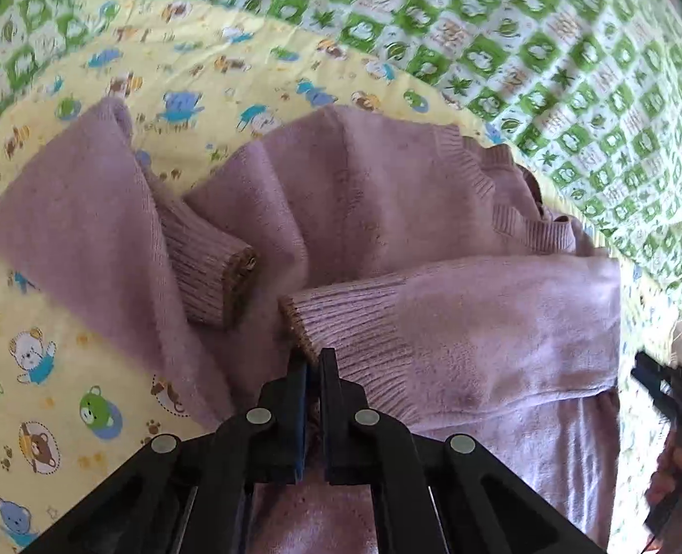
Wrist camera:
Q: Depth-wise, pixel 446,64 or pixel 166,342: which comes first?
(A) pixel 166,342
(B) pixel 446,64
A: A
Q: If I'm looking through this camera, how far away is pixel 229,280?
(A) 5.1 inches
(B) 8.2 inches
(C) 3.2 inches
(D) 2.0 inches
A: A
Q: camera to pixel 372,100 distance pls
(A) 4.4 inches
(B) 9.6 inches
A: B
